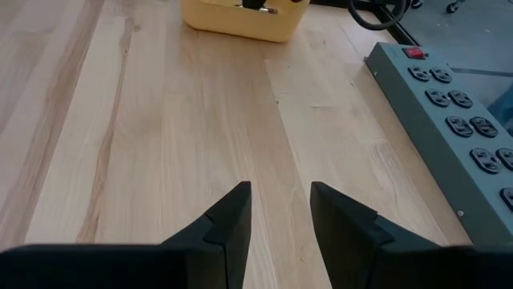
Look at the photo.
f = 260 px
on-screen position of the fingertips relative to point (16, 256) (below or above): Above
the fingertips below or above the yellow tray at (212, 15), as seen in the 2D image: Below
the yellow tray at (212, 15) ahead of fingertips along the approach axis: 32.7 cm
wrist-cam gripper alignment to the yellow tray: Left by 7.8 cm / up by 10.1 cm
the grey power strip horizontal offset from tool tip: Right by 22.8 cm
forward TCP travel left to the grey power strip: 19.7 cm
